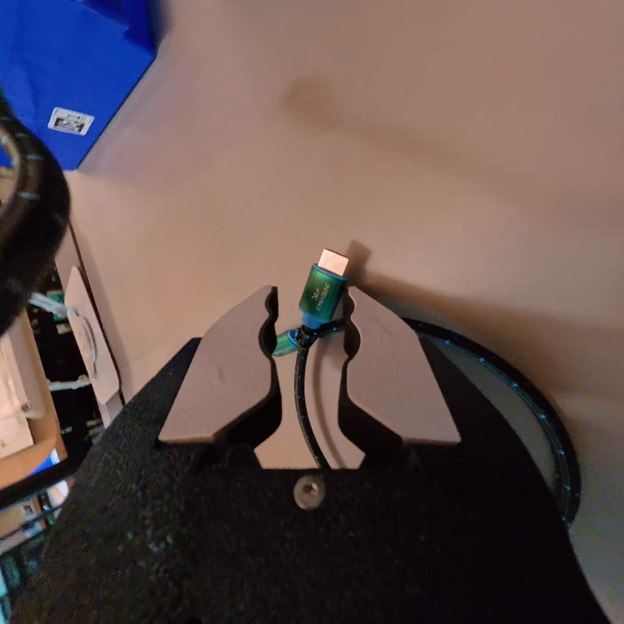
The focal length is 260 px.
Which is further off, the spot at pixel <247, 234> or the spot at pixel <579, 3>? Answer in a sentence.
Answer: The spot at pixel <247, 234> lies farther out.
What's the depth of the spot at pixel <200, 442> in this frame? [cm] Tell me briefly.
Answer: Depth: 6.1 centimeters.
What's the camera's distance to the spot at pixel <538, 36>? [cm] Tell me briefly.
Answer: Roughly 8.8 centimeters from the viewpoint.
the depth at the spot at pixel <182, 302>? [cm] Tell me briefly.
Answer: About 26.1 centimeters from the camera.
